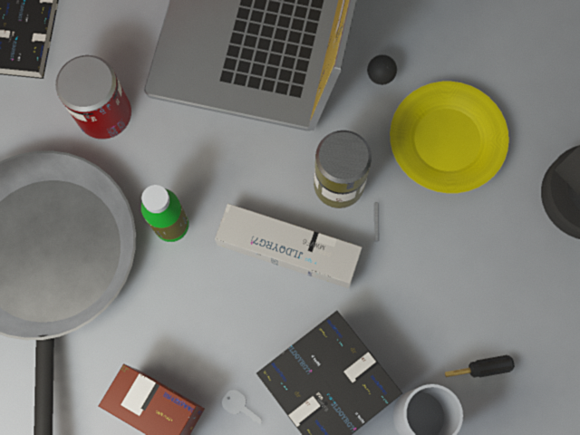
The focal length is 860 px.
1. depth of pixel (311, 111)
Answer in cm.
About 114.4 centimetres
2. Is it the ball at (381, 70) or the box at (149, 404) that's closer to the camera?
The box
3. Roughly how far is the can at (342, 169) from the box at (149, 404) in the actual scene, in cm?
About 34.7 centimetres
